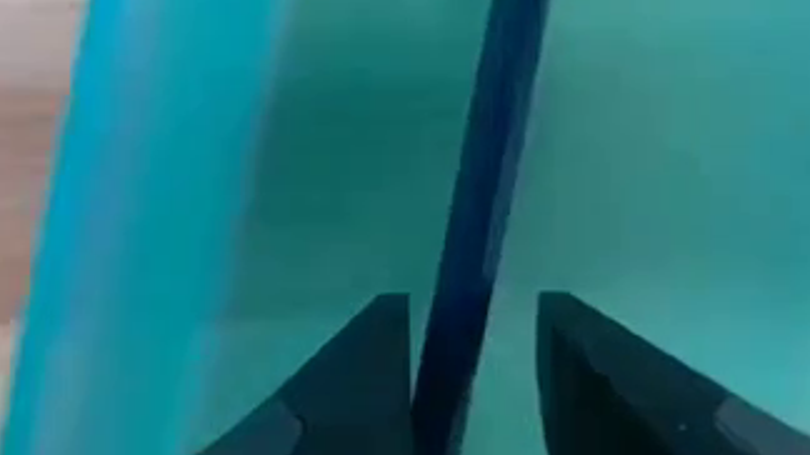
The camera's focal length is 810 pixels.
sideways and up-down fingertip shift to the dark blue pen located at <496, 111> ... right 0.1 inches and up 1.0 inches
